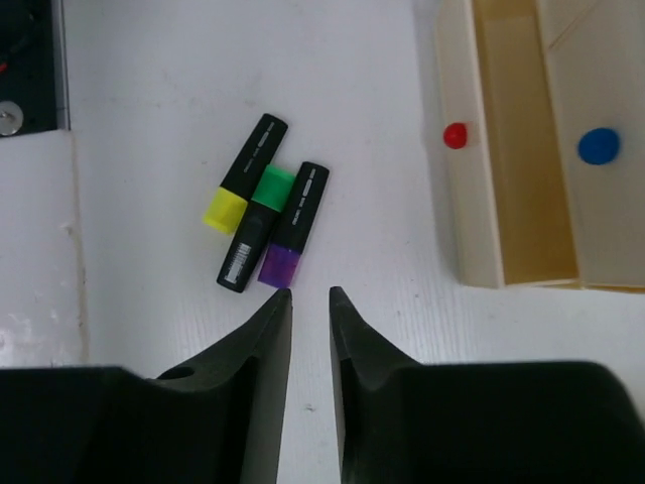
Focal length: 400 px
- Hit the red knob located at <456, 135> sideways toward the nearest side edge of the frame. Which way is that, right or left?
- Right.
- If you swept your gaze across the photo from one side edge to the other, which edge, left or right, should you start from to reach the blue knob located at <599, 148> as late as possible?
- Left.
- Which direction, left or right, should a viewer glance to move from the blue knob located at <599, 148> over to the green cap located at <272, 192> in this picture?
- Left.
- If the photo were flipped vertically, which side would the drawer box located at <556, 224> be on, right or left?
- Right.
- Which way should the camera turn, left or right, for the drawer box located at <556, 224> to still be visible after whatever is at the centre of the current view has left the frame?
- Right.
